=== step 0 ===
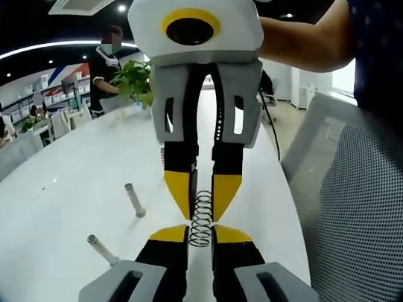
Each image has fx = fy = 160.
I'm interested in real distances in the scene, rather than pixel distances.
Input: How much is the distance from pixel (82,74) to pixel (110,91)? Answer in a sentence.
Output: The segment joining pixel (82,74) and pixel (110,91) has a length of 3.873 m.
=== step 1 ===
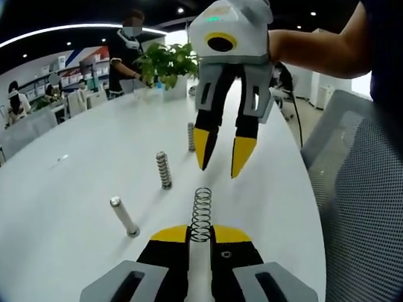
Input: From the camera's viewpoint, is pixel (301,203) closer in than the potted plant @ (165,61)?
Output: Yes.
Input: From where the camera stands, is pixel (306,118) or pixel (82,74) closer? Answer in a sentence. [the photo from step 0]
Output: Looking at pixel (306,118) and pixel (82,74), the camera sits closer to pixel (306,118).
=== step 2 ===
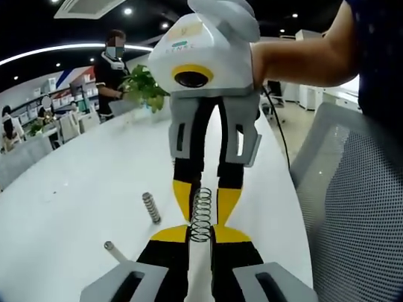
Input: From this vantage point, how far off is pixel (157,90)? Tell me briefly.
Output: Pixel (157,90) sits 0.725 m from the camera.
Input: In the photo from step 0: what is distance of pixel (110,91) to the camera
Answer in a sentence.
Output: Relative to the camera, pixel (110,91) sits at a depth of 1.166 m.
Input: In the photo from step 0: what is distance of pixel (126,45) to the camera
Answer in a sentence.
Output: As far as I can tell, pixel (126,45) is 3.794 m from the camera.
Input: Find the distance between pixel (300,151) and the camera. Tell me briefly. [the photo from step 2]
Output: Pixel (300,151) lies at roughly 0.288 m from the camera.
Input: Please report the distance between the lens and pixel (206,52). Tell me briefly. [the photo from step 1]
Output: The picture puts pixel (206,52) at a depth of 0.139 m.
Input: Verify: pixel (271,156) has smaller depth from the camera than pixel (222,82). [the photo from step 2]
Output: No.
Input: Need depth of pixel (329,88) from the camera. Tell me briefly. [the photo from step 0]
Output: Pixel (329,88) appears at a camera distance of 2.418 m.
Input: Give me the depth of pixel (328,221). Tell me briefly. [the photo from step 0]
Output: Measured from the camera, pixel (328,221) is 0.155 m away.
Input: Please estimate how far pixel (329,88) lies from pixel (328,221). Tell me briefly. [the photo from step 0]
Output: Pixel (329,88) and pixel (328,221) sit about 3.791 m from each other.
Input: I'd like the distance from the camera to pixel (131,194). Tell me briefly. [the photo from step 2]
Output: The range from the camera to pixel (131,194) is 0.290 m.
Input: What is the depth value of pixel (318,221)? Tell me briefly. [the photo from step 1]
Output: The camera depth at pixel (318,221) is 0.149 m.
